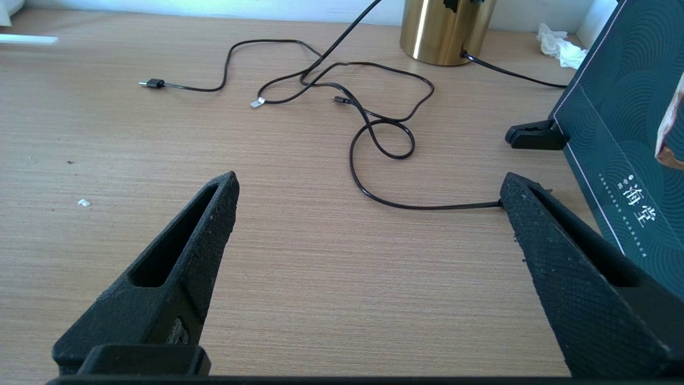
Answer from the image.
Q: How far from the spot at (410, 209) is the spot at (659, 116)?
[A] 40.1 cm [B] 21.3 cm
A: B
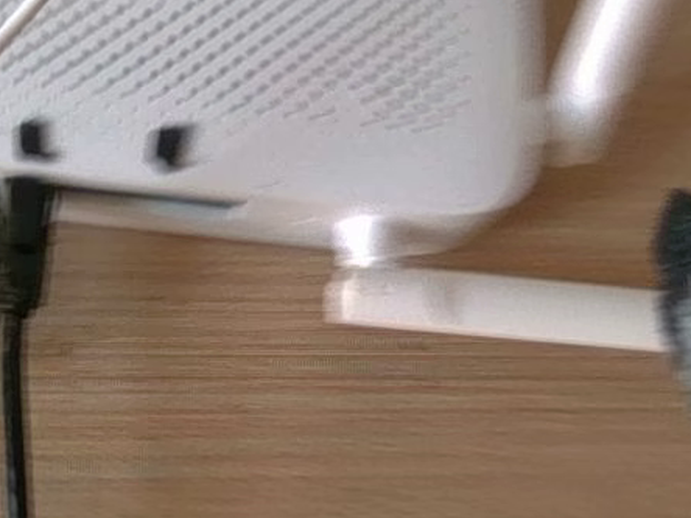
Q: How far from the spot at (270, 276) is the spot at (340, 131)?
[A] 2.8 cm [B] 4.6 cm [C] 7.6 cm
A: B
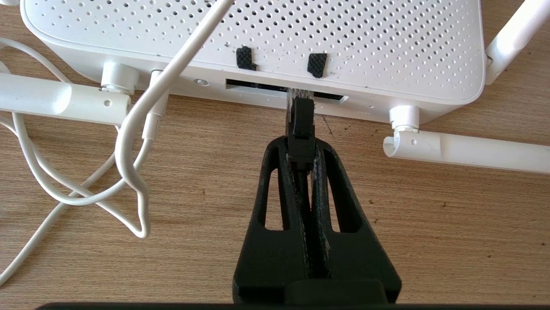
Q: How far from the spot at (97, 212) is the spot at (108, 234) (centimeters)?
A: 1.2 cm
